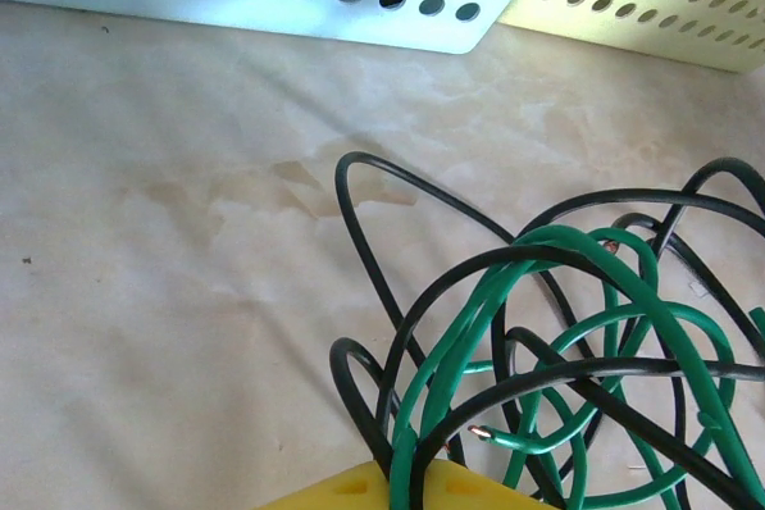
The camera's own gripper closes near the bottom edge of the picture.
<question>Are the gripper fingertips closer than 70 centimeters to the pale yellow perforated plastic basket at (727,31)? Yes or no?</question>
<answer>yes</answer>
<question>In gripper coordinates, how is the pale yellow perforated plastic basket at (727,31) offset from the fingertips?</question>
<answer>16.2 centimeters right, 8.5 centimeters up, 21.9 centimeters forward</answer>
